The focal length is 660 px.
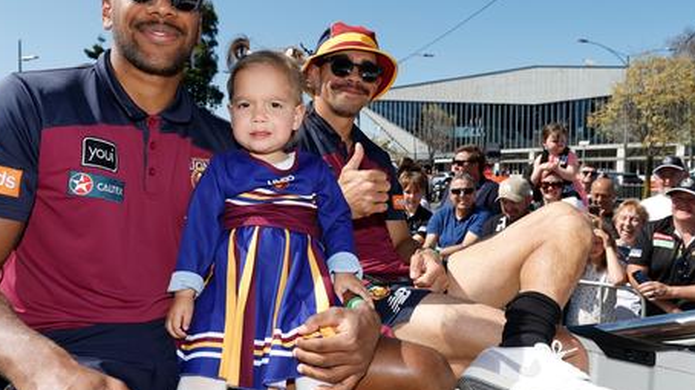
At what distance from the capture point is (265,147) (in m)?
2.08

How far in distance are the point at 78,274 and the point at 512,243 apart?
1.63 metres

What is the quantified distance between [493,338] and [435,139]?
6583 centimetres

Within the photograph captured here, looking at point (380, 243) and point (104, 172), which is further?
point (380, 243)

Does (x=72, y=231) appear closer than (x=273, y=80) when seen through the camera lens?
Yes

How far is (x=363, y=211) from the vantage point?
7.54 feet

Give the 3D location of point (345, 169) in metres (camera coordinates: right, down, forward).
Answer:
(-0.01, -0.09, 2.42)

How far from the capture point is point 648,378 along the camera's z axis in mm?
2423

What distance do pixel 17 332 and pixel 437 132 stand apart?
220 feet

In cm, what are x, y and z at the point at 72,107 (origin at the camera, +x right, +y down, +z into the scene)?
(-78, -25, 183)

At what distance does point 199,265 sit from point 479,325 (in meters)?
1.14

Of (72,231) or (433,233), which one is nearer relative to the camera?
(72,231)

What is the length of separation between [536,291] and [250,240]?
109cm

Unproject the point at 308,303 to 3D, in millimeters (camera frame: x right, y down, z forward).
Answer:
(-110, 305, 1845)

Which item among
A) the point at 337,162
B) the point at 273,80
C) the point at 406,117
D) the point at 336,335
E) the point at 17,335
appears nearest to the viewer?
the point at 17,335

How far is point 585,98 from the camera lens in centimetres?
7299

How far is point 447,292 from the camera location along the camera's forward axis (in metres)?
2.87

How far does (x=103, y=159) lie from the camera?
1.81 meters

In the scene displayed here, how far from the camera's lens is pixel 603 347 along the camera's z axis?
2424mm

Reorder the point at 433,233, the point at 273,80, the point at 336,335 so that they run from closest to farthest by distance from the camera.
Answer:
the point at 336,335 < the point at 273,80 < the point at 433,233

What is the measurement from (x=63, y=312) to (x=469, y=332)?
1416 millimetres

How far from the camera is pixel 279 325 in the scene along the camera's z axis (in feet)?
5.92

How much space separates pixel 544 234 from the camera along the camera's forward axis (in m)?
2.54
